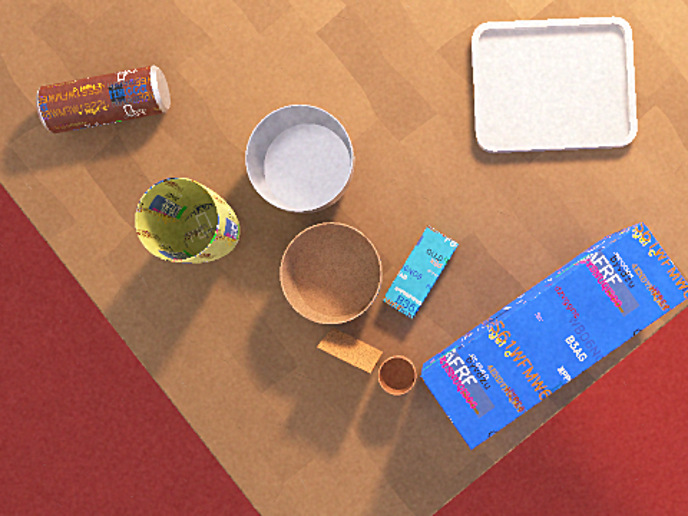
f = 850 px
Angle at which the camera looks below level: 83°
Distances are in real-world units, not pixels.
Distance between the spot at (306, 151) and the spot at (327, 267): 13.4cm
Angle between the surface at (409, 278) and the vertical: 90°
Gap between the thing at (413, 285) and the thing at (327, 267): 0.8cm
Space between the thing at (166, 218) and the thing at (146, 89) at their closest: 10.2cm
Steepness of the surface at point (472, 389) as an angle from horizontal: 0°
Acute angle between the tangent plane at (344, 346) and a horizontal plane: 72°
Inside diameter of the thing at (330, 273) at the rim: 10.5cm
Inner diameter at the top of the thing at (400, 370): 3.9cm
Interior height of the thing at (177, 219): 12.8cm
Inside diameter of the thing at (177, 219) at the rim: 8.0cm
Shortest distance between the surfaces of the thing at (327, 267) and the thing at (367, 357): 1.2cm
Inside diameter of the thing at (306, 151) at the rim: 11.2cm
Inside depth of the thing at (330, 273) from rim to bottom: 5.3cm
